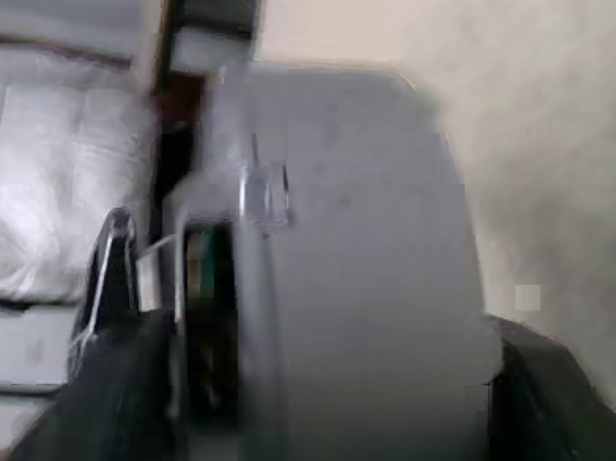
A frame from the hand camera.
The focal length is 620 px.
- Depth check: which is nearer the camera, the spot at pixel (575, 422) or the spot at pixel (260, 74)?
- I'd say the spot at pixel (575, 422).
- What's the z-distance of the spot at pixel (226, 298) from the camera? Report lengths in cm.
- The spot at pixel (226, 298) sits about 7.8 centimetres away.
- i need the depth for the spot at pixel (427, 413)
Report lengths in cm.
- 7.1 centimetres or so.
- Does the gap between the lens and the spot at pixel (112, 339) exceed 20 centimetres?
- No
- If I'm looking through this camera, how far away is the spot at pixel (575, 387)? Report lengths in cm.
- About 7.5 centimetres from the camera.
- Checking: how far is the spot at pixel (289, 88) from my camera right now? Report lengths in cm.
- Around 8.8 centimetres.
